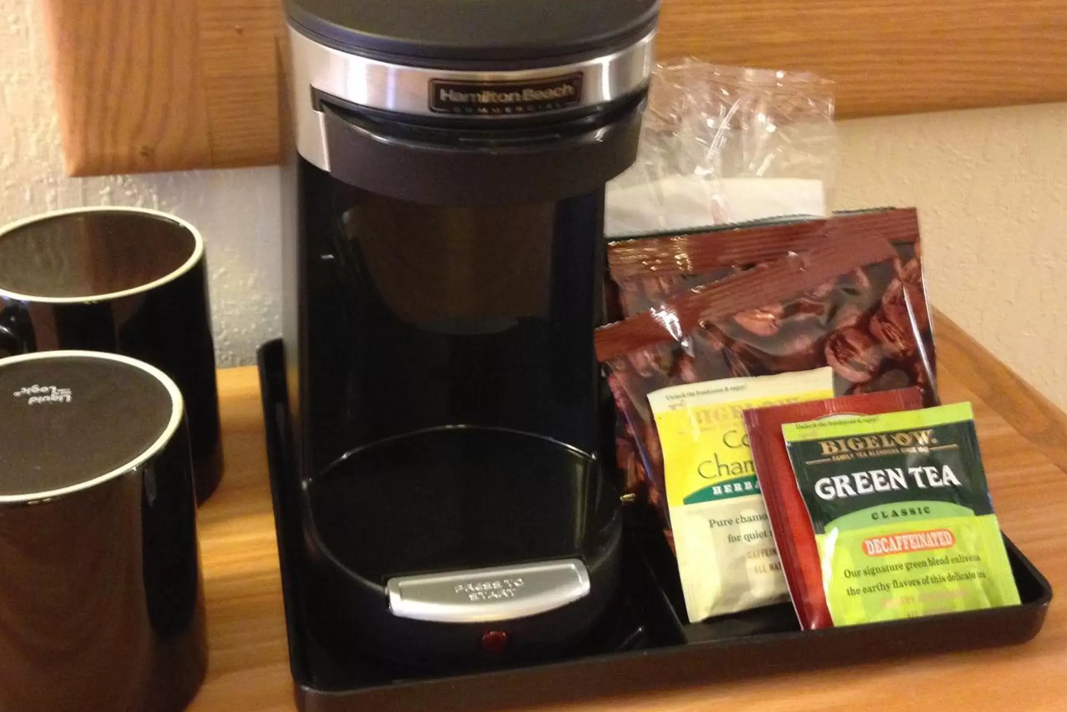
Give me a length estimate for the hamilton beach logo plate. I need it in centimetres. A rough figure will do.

4 centimetres end to end.

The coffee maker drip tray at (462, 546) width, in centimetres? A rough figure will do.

That'd be about 10 centimetres.

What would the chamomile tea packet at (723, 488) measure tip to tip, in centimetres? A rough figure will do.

Best guess, 8 centimetres.

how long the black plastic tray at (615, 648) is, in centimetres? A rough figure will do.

24 centimetres or so.

